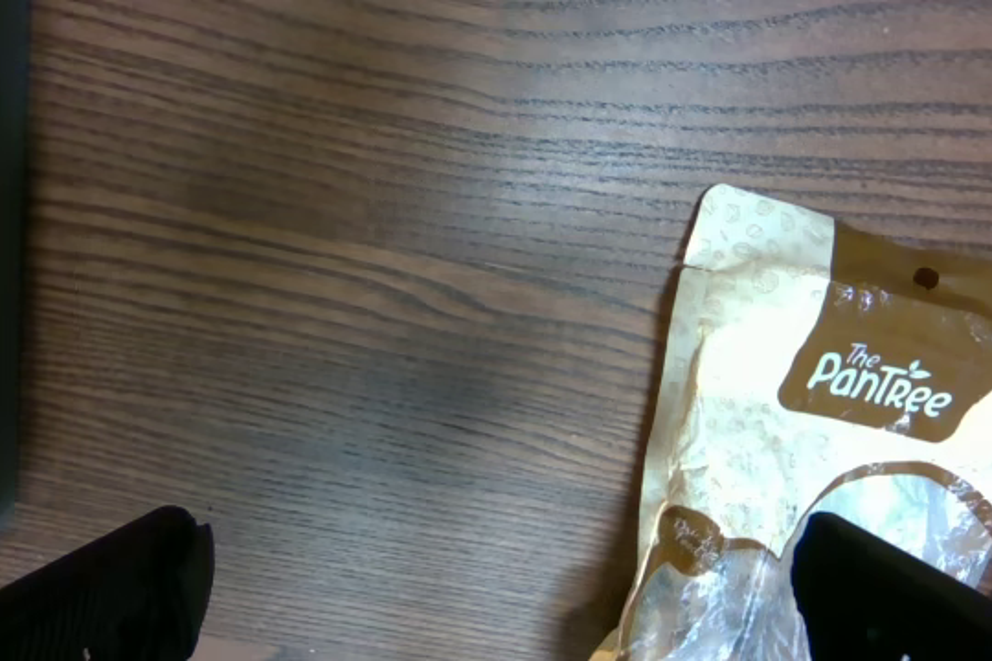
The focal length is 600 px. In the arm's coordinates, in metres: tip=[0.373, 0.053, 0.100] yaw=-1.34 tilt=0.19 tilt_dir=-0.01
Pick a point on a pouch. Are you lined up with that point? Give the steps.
Pouch: at (834, 441)
Where the gripper would land: (468, 347)
Gap right in the picture ≈ 0.123 m
Gap up in the picture ≈ -0.030 m
Picture right, in the arm's axes = (cos(yaw), sin(yaw)) = (cos(-1.34), sin(-1.34)) = (0.229, -0.973)
Picture up, in the arm's axes = (-sin(yaw), cos(yaw)) = (0.973, 0.229)
Move = gap right × picture right + gap up × picture up = 0.123 × (0.229, -0.973) + (-0.030) × (0.973, 0.229) = (-0.001, -0.127) m
Target = tip + move = (0.373, 0.053) + (-0.001, -0.127) = (0.372, -0.074) m
Length of the move = √((-0.001)² + (-0.127)²) = 0.127 m
Lined up (within 0.02 m)? 0.127 ≥ 0.02, so no
